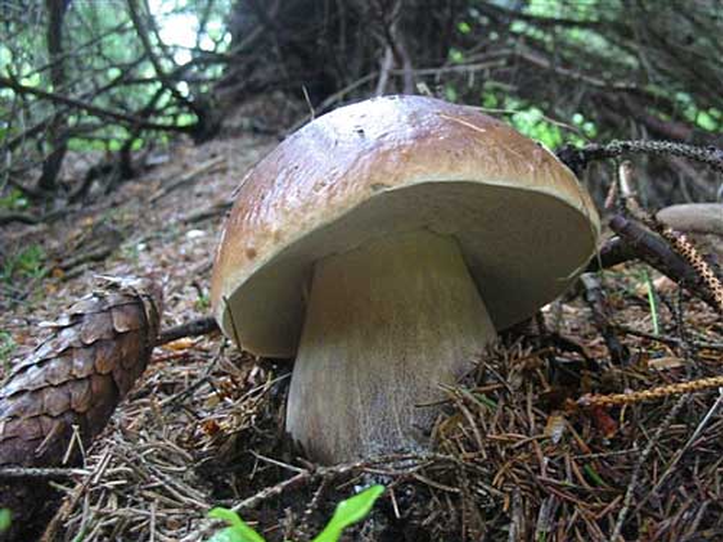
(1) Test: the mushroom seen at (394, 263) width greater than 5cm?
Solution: yes
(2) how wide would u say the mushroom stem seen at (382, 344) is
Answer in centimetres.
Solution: The mushroom stem seen at (382, 344): about 5.1cm.
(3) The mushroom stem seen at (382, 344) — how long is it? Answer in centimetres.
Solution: 8.1cm end to end.
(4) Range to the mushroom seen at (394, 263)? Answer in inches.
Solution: Roughly 11.6in.
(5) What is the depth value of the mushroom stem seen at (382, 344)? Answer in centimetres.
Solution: Maybe 28.9cm.
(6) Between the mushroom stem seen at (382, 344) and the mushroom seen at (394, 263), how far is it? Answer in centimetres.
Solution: About 2.6cm, straight-line.
